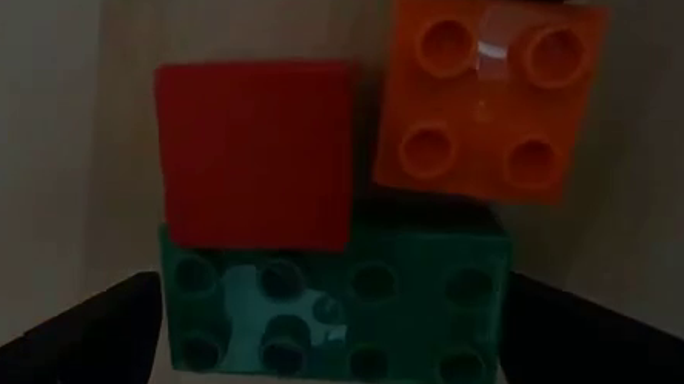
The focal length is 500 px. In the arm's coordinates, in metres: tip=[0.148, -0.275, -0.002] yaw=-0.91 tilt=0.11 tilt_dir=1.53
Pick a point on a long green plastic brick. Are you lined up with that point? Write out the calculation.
Long green plastic brick: pixel (376, 313)
Spot straight below the gripper: (328, 291)
Offset right in the picture ≈ 0.008 m
Offset up in the picture ≈ 0.005 m (measured in the arm's xy plane; from this camera angle, the point appears below the landing spot)
Picture right, in the arm's axes = (cos(yaw), sin(yaw)) = (cos(-0.91), sin(-0.91)) = (0.614, -0.790)
Picture up, in the arm's axes = (-sin(yaw), cos(yaw)) = (0.790, 0.614)
Move = offset right · picture right + offset up · picture up = 0.008 · (0.614, -0.790) + 0.005 · (0.790, 0.614) = (0.009, -0.003) m
Target = tip + move = (0.148, -0.275) + (0.009, -0.003) = (0.157, -0.278) m
Distance to move = √(0.009² + (-0.003)²) = 0.009 m
Lined up (within 0.02 m)? 0.009 < 0.02, so yes
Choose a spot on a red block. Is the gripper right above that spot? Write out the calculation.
Red block: pixel (253, 114)
Spot straight below the gripper: (328, 291)
Offset right in the picture ≈ -0.012 m
Offset up in the picture ≈ 0.041 m
Picture right, in the arm's axes = (cos(yaw), sin(yaw)) = (cos(-0.91), sin(-0.91)) = (0.614, -0.790)
Picture up, in the arm's axes = (-sin(yaw), cos(yaw)) = (0.790, 0.614)
Move = offset right · picture right + offset up · picture up = -0.012 · (0.614, -0.790) + 0.041 · (0.790, 0.614) = (0.025, 0.035) m
Target = tip + move = (0.148, -0.275) + (0.025, 0.035) = (0.173, -0.240) m
Distance to move = √(0.025² + 0.035²) = 0.043 m
Lined up (within 0.02 m)? 0.043 ≥ 0.02, so no
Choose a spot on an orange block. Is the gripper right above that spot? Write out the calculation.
Orange block: pixel (492, 59)
Spot straight below the gripper: (328, 291)
Offset right in the picture ≈ 0.022 m
Offset up in the picture ≈ 0.048 m
Picture right, in the arm's axes = (cos(yaw), sin(yaw)) = (cos(-0.91), sin(-0.91)) = (0.614, -0.790)
Picture up, in the arm's axes = (-sin(yaw), cos(yaw)) = (0.790, 0.614)
Move = offset right · picture right + offset up · picture up = 0.022 · (0.614, -0.790) + 0.048 · (0.790, 0.614) = (0.051, 0.012) m
Target = tip + move = (0.148, -0.275) + (0.051, 0.012) = (0.199, -0.263) m
Distance to move = √(0.051² + 0.012²) = 0.052 m
Lined up (within 0.02 m)? 0.052 ≥ 0.02, so no
